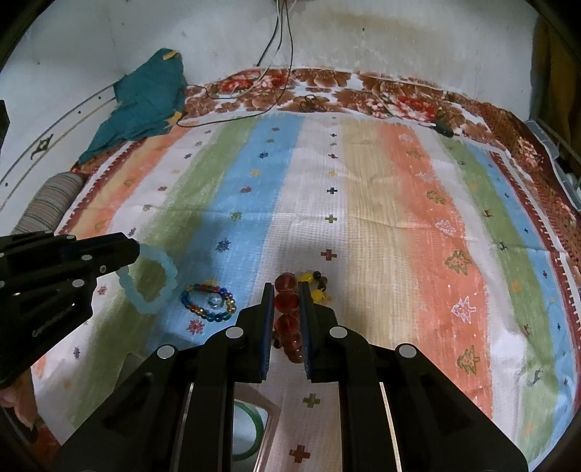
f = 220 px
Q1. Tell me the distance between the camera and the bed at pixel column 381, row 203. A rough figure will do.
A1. 33 cm

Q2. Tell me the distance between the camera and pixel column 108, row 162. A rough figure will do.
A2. 53 cm

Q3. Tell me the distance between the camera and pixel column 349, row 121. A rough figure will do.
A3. 53 cm

